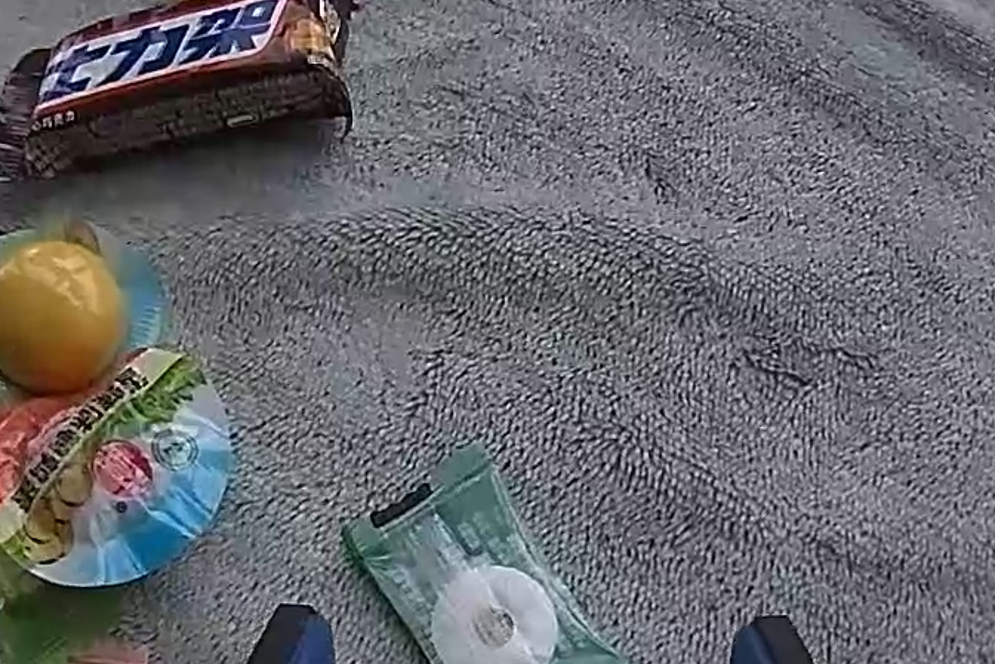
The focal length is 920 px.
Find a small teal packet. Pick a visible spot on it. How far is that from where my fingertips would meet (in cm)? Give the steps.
Where the fingertips would meet: pixel (528, 652), depth ≈ 12.9 cm
Small teal packet: pixel (504, 630), depth ≈ 12.9 cm
Ahead = object depth - fingertip depth = 12.9 - 12.9 = 0.0 cm
Right of the fingertips ≈ -0.4 cm
Down from the fingertips ≈ -0.3 cm
Distance = sqrt(ahead^2 + right^2 + down^2) = sqrt(0.0^2 + (-0.4)^2 + (-0.3)^2) = 0.5 cm
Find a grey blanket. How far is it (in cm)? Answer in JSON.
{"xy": [866, 162], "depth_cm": 16.8}
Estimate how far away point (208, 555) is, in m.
0.138
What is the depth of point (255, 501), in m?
0.141
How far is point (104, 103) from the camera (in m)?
0.154
